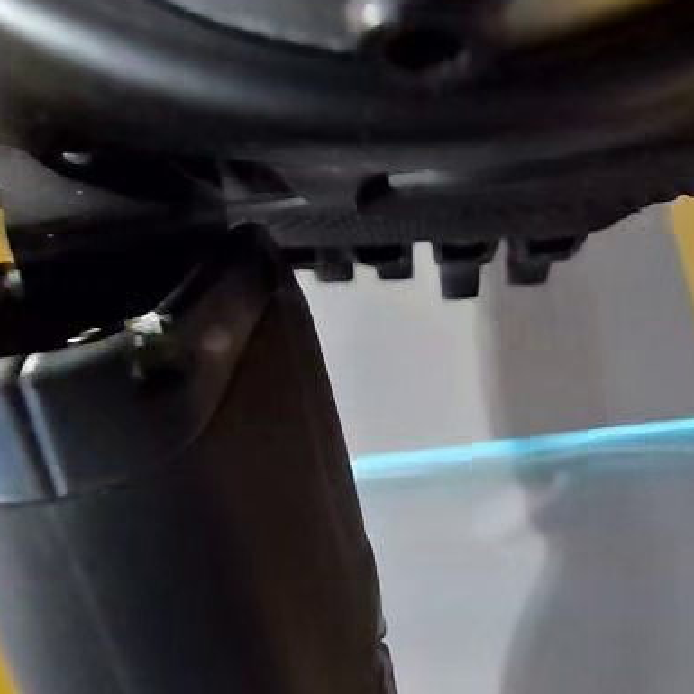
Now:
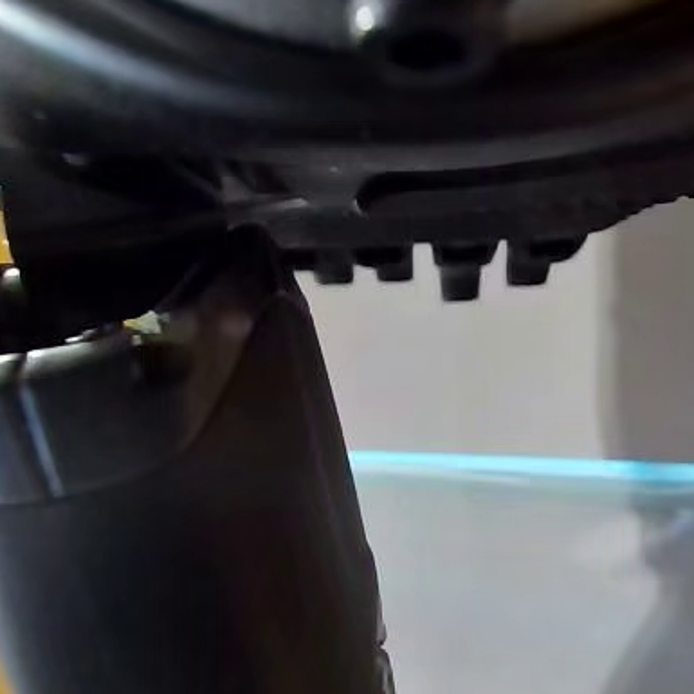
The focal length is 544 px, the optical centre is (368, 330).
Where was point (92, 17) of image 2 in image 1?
on the gripper
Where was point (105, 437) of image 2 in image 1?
on the gripper
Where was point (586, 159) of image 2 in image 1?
on the gripper
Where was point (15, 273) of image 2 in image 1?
on the gripper
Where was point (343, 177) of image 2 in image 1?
on the gripper
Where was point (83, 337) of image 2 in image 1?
on the gripper
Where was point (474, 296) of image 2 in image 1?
on the gripper
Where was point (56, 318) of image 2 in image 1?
on the gripper
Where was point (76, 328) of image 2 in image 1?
on the gripper
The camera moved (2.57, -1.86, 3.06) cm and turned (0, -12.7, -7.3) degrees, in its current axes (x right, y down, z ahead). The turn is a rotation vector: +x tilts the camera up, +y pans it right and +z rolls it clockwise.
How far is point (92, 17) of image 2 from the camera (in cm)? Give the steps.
Same point in image 1: it moves with the camera, so can't triangulate
Estimated depth ~ 5.6 cm
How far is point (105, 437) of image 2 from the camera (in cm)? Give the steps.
Same point in image 1: it moves with the camera, so can't triangulate
Estimated depth ~ 7.2 cm
